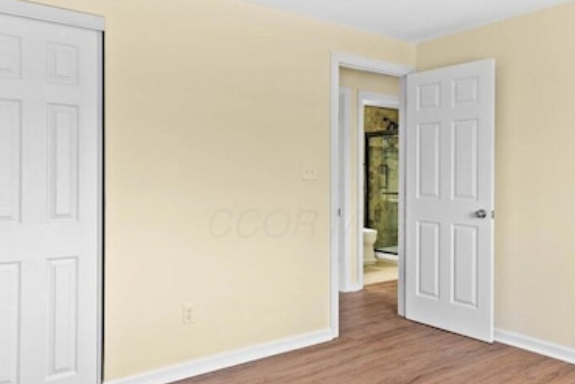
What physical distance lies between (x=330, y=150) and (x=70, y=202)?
1.88 metres

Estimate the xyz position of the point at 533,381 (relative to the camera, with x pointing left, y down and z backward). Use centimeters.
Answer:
(-148, 114, -303)

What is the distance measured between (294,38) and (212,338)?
6.99 feet

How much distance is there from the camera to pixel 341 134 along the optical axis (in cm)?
554

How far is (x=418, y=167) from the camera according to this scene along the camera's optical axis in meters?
4.32

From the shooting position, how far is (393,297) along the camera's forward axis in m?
5.34

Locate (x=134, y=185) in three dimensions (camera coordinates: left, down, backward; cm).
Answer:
(87, -3, -304)

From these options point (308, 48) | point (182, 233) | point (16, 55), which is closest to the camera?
point (16, 55)

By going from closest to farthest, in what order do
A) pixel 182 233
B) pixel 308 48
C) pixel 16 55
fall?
pixel 16 55 < pixel 182 233 < pixel 308 48

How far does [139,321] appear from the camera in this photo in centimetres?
305

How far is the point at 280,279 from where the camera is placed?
3.69 metres

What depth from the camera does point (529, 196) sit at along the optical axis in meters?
3.68

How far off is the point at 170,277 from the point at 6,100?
4.22ft

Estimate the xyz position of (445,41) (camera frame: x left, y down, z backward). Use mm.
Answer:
(-1283, -1215, -4268)

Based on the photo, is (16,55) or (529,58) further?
(529,58)

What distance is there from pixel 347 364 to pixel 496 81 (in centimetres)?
234

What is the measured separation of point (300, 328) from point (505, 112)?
220cm

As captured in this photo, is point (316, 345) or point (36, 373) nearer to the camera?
point (36, 373)

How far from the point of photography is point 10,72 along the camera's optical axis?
8.72 ft

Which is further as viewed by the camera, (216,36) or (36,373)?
(216,36)

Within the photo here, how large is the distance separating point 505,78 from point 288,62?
160cm

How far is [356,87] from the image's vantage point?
5577 mm

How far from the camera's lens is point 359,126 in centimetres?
563
